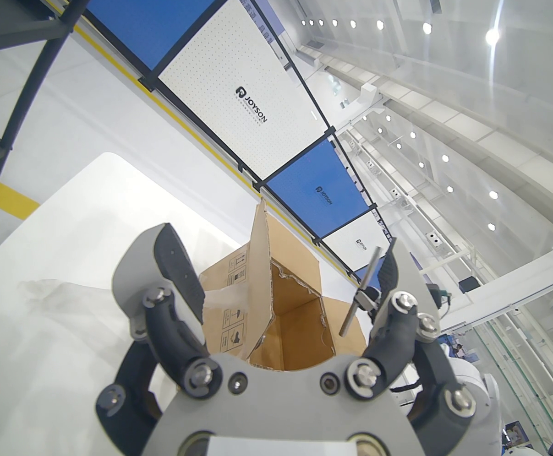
What's farther from the viewpoint: the spot at pixel (x=390, y=171) or the spot at pixel (x=197, y=155)?

The spot at pixel (x=390, y=171)

What depth would a depth sensor at the camera report for the spot at pixel (x=431, y=220)? Write numbers in words.

Six hundred twenty-one centimetres

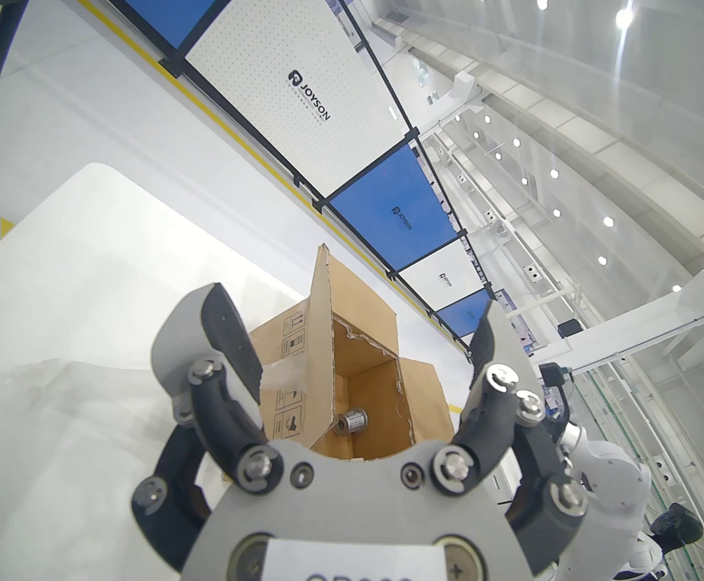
What's farther from the viewpoint: the spot at pixel (x=126, y=173) or the cylinder @ (x=352, y=422)?

The spot at pixel (x=126, y=173)

What depth would a depth sensor at the camera report for the spot at pixel (x=600, y=193)? Write numbers in words.

Five hundred three centimetres

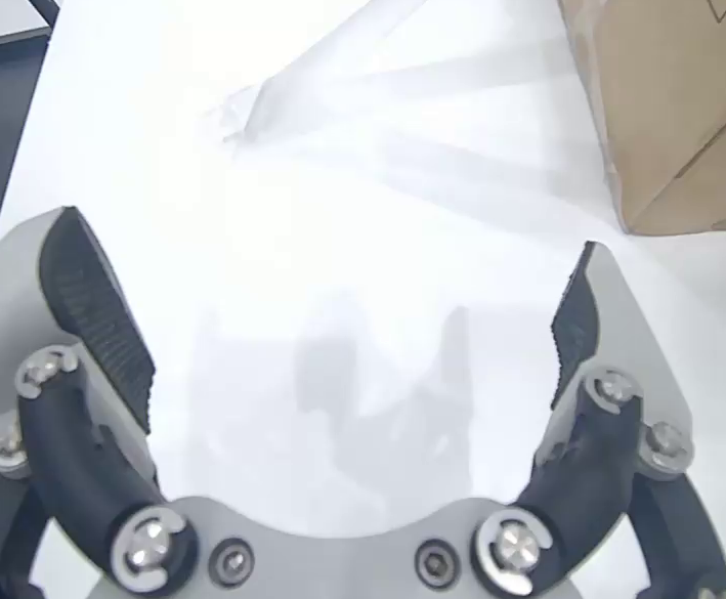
What's farther from the viewpoint: the spot at pixel (x=196, y=116) or the spot at pixel (x=333, y=351)?

The spot at pixel (x=196, y=116)

What depth would a depth sensor at the camera report for the spot at pixel (x=167, y=135)? Write numbers in words.

Twenty-seven centimetres

